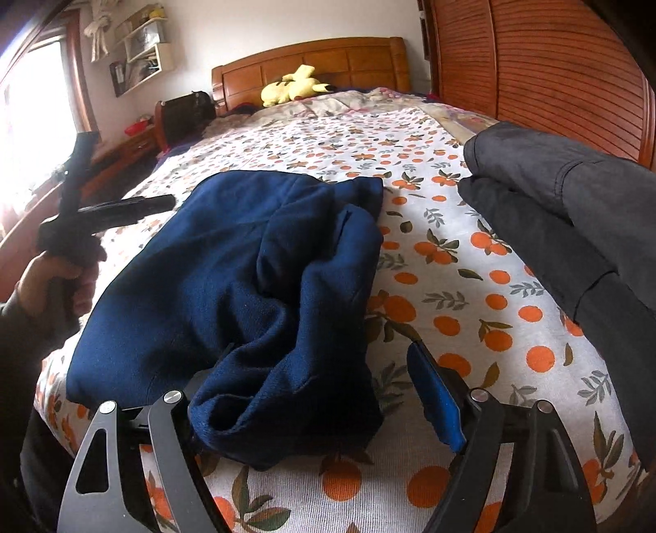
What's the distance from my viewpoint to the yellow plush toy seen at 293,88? around 1294 mm
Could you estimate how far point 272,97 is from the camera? around 1325 mm
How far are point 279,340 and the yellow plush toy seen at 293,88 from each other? around 1756 mm
